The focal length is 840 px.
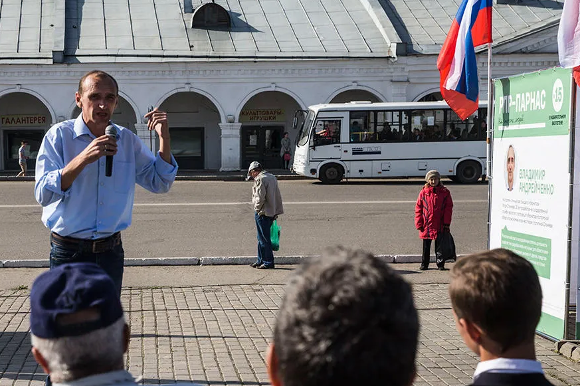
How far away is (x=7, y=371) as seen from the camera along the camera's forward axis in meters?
6.44

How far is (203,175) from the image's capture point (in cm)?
3158

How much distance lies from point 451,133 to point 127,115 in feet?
49.3

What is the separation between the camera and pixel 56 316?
2.24 m

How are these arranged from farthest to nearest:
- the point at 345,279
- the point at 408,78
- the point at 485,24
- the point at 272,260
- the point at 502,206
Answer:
the point at 408,78
the point at 272,260
the point at 485,24
the point at 502,206
the point at 345,279

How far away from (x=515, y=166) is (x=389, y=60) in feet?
87.7

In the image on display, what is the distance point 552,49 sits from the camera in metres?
34.1

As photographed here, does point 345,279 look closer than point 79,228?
Yes

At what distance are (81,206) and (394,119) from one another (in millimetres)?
25192

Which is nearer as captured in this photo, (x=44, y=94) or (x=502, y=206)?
(x=502, y=206)

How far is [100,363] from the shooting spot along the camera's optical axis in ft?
7.50

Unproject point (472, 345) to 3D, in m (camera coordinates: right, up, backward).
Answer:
(0.59, -0.49, -2.69)

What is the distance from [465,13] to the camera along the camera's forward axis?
10.1m

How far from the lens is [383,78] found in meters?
34.3

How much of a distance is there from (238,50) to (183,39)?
8.28 feet

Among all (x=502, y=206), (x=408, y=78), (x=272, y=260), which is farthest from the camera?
(x=408, y=78)

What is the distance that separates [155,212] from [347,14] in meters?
21.7

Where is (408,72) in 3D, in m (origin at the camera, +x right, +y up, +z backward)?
(4.87, 4.98, -34.27)

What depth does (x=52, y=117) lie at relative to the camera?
33.9 metres

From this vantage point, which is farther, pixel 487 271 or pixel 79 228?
pixel 79 228

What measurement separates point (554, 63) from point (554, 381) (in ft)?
98.5

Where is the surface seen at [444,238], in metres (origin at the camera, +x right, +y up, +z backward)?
(2.19, -0.64, -11.82)

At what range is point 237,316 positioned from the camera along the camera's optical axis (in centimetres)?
858
